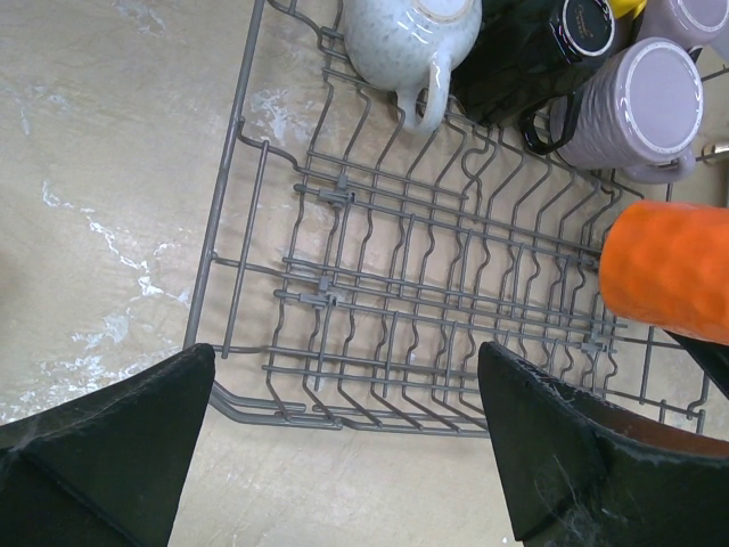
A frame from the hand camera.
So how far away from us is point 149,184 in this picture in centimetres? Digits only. 31.9
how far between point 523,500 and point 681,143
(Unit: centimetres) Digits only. 38.6
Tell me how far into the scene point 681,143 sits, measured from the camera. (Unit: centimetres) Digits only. 37.1
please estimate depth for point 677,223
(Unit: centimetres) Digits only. 27.8
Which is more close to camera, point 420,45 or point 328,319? point 420,45
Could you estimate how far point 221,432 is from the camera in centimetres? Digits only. 33.9
